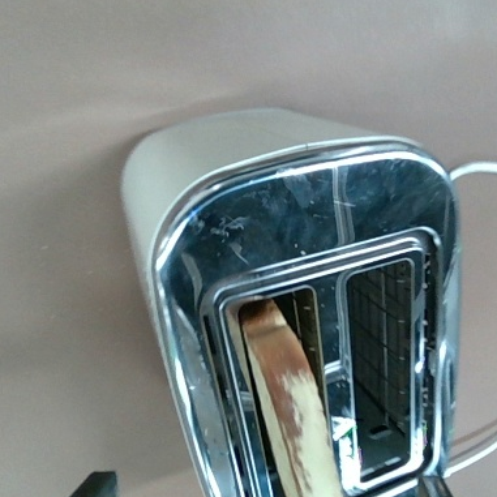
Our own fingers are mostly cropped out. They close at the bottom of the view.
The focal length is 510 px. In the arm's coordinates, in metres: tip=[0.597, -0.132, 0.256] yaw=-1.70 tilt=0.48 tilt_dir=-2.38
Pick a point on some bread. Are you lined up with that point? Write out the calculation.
Bread: at (283, 381)
Where the gripper would land: (217, 374)
Gap right in the image: about 0.019 m
Gap up in the image: about 0.012 m
Image right, in the arm's axes = (cos(yaw), sin(yaw)) = (cos(-1.70), sin(-1.70)) = (-0.129, -0.992)
Image up, in the arm's axes = (-sin(yaw), cos(yaw)) = (0.992, -0.129)
Move = gap right * image right + gap up * image up = 0.019 * (-0.129, -0.992) + 0.012 * (0.992, -0.129) = (0.009, -0.020) m
Goal = tip + move = (0.597, -0.132) + (0.009, -0.020) = (0.606, -0.152) m
Distance to move = sqrt(0.009^2 + (-0.020)^2) = 0.022 m
Lined up (within 0.02 m)? 0.022 >= 0.02, so no
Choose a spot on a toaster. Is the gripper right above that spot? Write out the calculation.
Toaster: at (324, 218)
Where the gripper would land: (217, 374)
Gap right in the image: about 0.050 m
Gap up in the image: about 0.067 m
Image right, in the arm's axes = (cos(yaw), sin(yaw)) = (cos(-1.70), sin(-1.70)) = (-0.129, -0.992)
Image up, in the arm's axes = (-sin(yaw), cos(yaw)) = (0.992, -0.129)
Move = gap right * image right + gap up * image up = 0.050 * (-0.129, -0.992) + 0.067 * (0.992, -0.129) = (0.060, -0.058) m
Goal = tip + move = (0.597, -0.132) + (0.060, -0.058) = (0.657, -0.190) m
Distance to move = sqrt(0.060^2 + (-0.058)^2) = 0.083 m
Lined up (within 0.02 m)? 0.083 >= 0.02, so no
